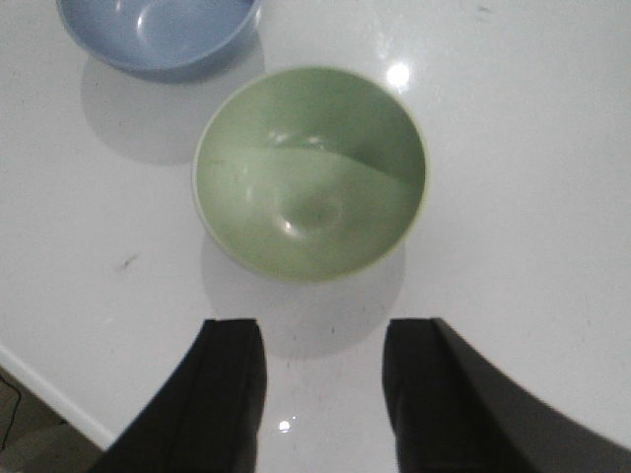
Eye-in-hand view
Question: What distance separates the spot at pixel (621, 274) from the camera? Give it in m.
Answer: 0.306 m

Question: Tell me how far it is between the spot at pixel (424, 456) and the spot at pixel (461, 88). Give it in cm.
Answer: 30.9 cm

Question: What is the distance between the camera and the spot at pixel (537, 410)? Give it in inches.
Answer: 3.0 in

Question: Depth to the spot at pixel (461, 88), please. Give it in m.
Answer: 0.341 m

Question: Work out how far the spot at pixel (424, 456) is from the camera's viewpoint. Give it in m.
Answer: 0.075 m

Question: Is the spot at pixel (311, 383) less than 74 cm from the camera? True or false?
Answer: true

